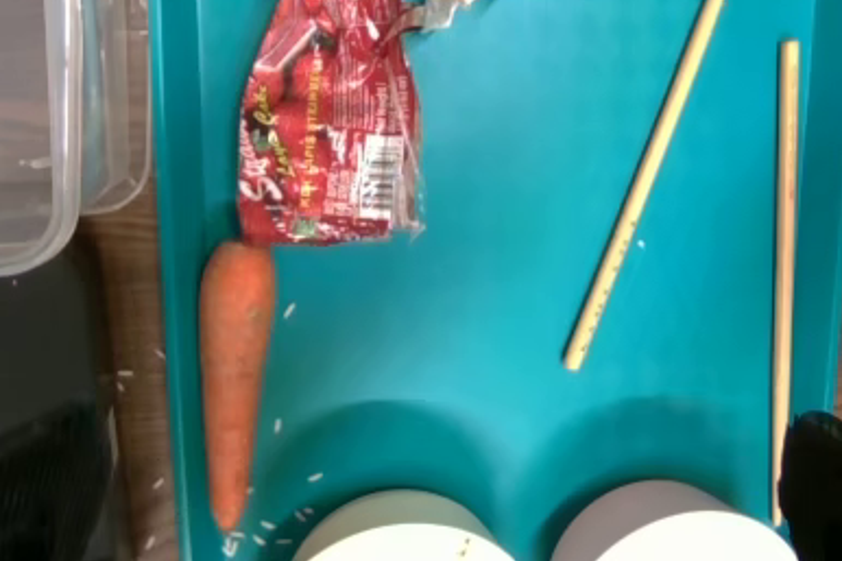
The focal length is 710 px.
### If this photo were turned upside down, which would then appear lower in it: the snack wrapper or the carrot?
the snack wrapper

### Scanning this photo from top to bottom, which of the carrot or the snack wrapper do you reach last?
the carrot

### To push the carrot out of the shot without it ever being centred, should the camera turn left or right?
right

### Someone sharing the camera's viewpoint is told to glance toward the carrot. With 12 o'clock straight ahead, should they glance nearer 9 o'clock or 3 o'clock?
9 o'clock

